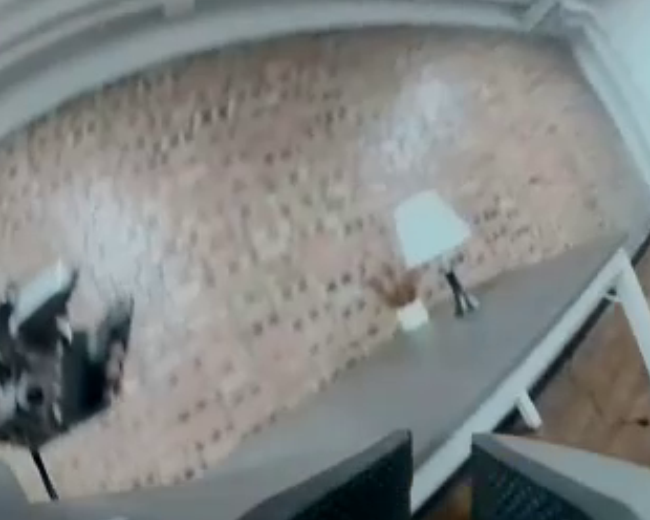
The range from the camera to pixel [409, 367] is 0.7 m.
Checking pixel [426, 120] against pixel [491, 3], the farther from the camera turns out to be pixel [491, 3].
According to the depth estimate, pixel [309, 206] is 1.4 m from the camera.
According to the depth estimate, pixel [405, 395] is 0.5 m from the camera.
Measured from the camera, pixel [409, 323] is 1.1 m away.
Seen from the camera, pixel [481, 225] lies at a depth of 1.5 m.
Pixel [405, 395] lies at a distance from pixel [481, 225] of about 1.2 m.
